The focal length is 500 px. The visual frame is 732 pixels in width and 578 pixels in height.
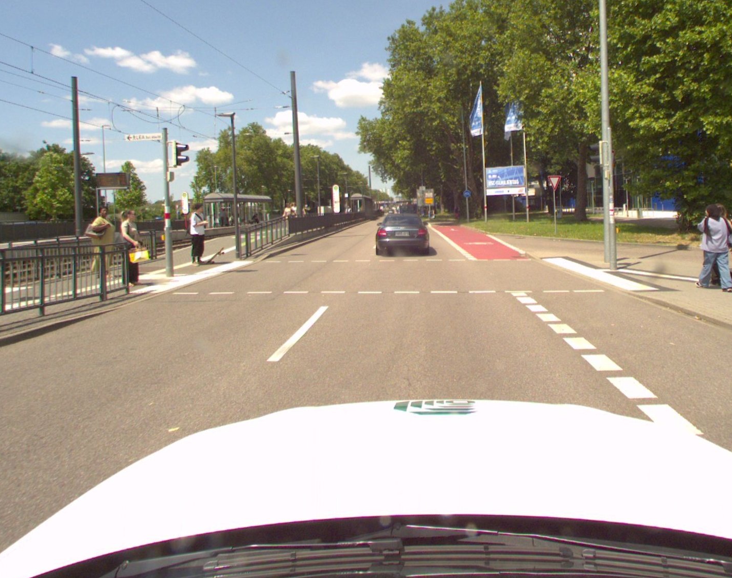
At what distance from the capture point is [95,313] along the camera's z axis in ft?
26.4

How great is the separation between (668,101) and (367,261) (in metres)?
15.4

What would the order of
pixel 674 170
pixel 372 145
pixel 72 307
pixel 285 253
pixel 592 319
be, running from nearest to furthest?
pixel 592 319 → pixel 72 307 → pixel 285 253 → pixel 674 170 → pixel 372 145

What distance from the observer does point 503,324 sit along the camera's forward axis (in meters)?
6.57

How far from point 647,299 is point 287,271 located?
27.5 feet

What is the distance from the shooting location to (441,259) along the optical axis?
1514 cm

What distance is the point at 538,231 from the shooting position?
84.6 ft

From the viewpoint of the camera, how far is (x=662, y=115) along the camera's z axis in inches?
712

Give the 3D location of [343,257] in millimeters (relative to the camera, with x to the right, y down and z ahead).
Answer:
(-699, -1047, 16486)

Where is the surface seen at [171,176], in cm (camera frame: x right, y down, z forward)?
(-457, -267, 1226)

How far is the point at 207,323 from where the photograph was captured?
7256 millimetres

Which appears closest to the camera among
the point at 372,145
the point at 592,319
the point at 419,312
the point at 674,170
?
the point at 592,319

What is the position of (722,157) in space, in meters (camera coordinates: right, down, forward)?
(15.52, -5.53, 19.48)

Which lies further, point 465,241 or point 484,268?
point 465,241

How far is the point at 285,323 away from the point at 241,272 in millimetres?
6581

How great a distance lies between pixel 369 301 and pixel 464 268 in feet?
16.5

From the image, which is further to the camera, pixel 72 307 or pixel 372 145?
pixel 372 145

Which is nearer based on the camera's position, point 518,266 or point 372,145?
point 518,266

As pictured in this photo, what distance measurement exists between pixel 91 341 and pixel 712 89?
810 inches

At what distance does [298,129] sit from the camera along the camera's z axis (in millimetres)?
26711

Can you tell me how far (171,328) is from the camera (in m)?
6.99

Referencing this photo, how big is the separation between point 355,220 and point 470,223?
1511 centimetres

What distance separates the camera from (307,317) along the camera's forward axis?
7.31 m
